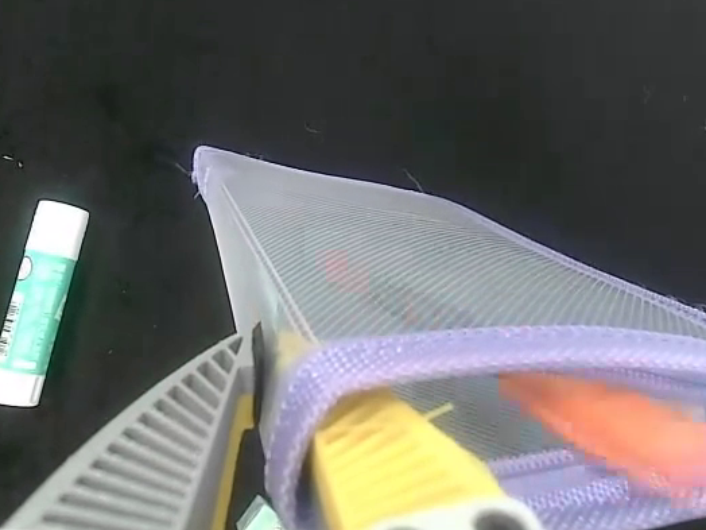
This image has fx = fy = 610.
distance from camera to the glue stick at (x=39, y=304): 24.5 cm
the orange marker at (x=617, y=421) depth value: 13.3 cm
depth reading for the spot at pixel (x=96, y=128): 26.4 cm
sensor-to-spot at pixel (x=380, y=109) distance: 30.2 cm
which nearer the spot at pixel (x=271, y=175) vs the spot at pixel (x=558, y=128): The spot at pixel (x=271, y=175)
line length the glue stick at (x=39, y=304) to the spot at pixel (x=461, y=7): 24.5 cm
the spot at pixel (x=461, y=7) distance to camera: 31.5 cm
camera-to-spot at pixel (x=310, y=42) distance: 29.2 cm
